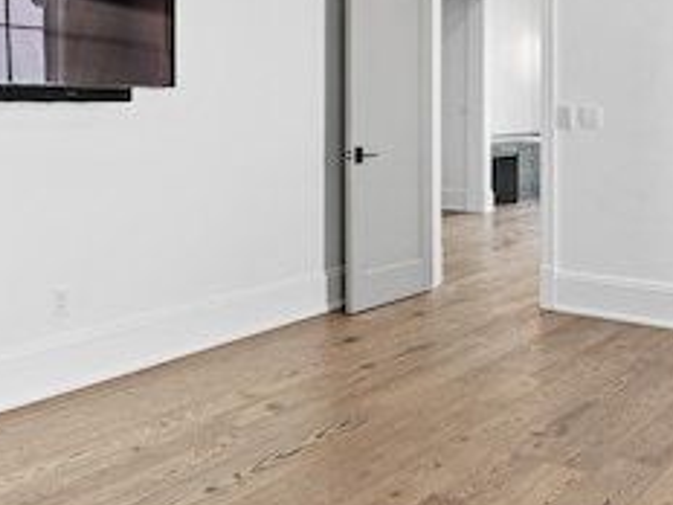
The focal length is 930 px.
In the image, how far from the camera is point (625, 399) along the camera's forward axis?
3803 millimetres

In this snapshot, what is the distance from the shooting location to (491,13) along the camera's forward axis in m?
9.72

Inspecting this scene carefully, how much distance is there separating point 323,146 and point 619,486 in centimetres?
282

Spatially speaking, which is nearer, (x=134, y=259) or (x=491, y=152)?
(x=134, y=259)

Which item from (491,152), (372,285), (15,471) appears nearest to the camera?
(15,471)

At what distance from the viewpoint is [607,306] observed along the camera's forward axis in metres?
5.12

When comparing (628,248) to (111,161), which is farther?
(628,248)

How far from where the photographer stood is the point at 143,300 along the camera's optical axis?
4.36 meters

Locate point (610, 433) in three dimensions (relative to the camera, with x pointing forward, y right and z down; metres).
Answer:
(3.43, 0.99, 0.64)

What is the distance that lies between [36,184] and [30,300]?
0.47m

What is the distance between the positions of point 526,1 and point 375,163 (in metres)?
5.79

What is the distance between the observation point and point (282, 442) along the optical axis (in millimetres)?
3412

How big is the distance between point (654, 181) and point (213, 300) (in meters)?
2.37

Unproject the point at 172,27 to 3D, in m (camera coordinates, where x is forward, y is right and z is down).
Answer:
(4.28, -0.76, -1.06)

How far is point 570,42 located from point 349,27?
48.5 inches

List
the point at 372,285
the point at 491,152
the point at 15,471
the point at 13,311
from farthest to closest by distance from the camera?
the point at 491,152, the point at 372,285, the point at 13,311, the point at 15,471

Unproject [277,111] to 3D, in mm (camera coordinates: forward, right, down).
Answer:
(4958, -316, -765)

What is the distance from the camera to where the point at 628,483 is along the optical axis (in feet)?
9.88

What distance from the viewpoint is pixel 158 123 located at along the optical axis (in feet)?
14.2

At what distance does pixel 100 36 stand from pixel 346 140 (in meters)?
1.68

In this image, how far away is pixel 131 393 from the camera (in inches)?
158

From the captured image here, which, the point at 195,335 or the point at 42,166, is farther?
the point at 195,335

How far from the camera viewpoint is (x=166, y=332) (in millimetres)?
4464
